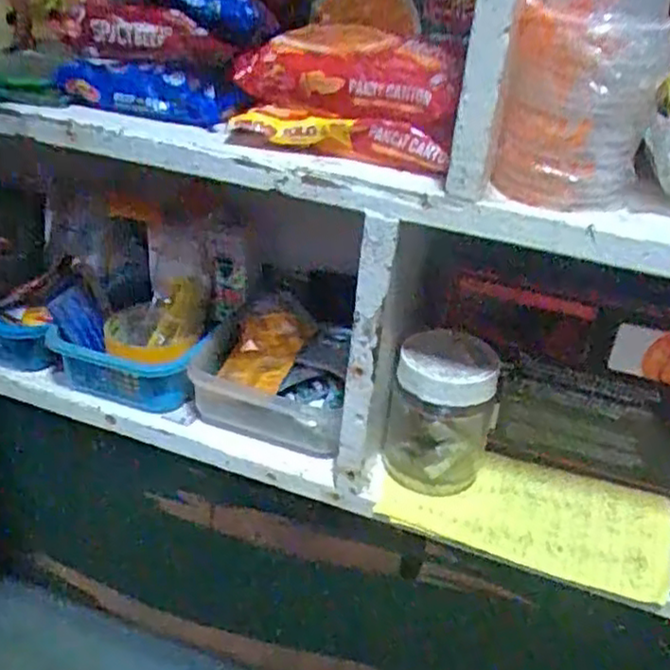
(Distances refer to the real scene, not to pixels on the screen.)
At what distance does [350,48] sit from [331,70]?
0.018 metres

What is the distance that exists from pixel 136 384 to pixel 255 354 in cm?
9.9

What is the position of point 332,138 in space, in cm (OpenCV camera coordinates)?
(-0.1, -11.7, 41.9)

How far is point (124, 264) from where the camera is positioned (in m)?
0.704

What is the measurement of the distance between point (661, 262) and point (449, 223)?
0.110m

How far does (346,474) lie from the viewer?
1.693 ft

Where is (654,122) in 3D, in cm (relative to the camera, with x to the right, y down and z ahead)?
(16.8, -11.2, 37.0)

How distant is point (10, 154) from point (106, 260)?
15.9cm

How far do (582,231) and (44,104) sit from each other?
36.4 centimetres

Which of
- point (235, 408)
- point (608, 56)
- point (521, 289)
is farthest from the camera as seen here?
point (235, 408)

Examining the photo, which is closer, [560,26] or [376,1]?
[560,26]

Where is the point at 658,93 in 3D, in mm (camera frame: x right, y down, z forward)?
(167, -125, 363)

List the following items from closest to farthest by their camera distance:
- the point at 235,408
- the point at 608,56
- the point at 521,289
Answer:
the point at 608,56
the point at 521,289
the point at 235,408

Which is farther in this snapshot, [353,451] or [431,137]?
[353,451]

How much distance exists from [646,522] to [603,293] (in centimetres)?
16.7

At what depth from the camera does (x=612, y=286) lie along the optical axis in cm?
46.1

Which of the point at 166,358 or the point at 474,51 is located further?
the point at 166,358

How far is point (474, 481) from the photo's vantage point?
526 millimetres

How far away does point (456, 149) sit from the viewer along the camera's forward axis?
372mm

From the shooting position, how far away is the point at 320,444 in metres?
0.549

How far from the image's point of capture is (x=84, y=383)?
0.598 m

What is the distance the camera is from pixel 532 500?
1.711ft

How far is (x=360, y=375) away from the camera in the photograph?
46.7 centimetres
